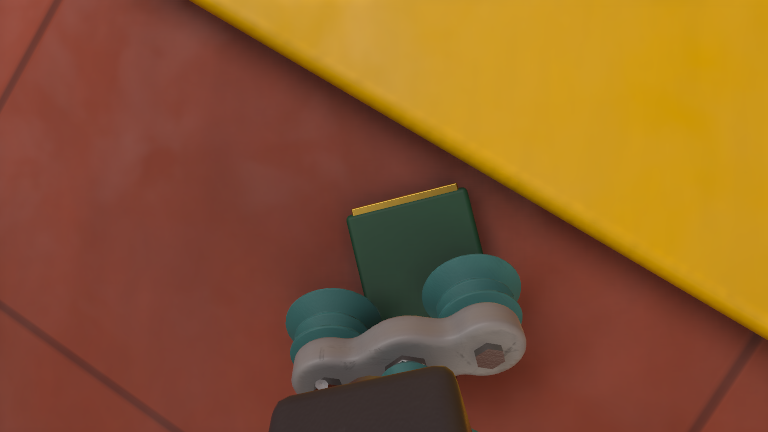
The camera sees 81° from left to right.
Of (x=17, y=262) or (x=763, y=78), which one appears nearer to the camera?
(x=763, y=78)

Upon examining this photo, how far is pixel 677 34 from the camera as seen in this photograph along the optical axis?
0.469 feet

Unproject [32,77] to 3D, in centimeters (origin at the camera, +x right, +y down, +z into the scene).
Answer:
(-14.9, -5.9, 19.0)

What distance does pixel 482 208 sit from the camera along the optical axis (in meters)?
0.167

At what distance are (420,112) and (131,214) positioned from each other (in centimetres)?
12.5

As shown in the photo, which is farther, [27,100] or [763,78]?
[27,100]

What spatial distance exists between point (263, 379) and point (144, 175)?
0.315 ft

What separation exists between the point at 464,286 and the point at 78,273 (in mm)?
160

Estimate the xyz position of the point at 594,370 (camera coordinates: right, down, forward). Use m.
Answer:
(0.076, 0.056, 0.162)

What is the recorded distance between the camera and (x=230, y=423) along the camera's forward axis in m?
0.178

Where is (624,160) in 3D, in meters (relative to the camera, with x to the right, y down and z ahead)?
(0.078, -0.018, 0.145)

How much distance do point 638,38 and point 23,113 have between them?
240mm

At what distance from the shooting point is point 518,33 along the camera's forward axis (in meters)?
0.149

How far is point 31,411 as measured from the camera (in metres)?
0.188

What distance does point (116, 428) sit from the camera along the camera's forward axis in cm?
18.4

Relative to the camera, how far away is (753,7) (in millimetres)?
141

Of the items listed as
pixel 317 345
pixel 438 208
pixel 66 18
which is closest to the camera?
pixel 317 345

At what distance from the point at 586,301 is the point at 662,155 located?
0.185 feet

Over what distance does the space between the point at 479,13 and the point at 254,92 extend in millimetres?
90

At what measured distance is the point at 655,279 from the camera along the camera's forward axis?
0.525ft

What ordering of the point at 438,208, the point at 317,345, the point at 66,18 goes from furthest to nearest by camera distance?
the point at 66,18, the point at 438,208, the point at 317,345

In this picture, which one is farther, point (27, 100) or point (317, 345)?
point (27, 100)

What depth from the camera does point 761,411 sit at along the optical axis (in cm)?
15.5
